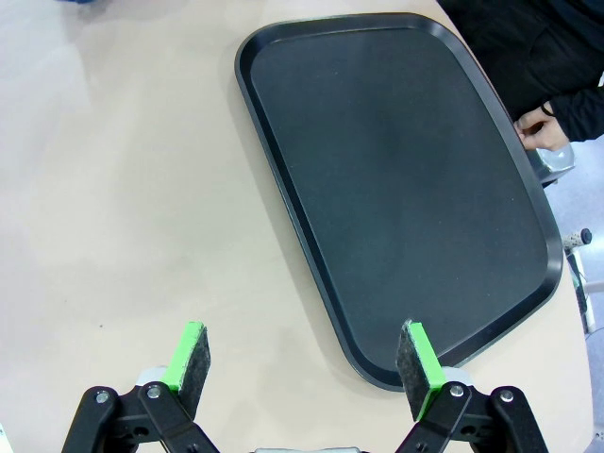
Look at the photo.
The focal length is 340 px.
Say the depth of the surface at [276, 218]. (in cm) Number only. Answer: 26
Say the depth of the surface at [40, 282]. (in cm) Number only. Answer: 21
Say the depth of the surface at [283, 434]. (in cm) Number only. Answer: 22
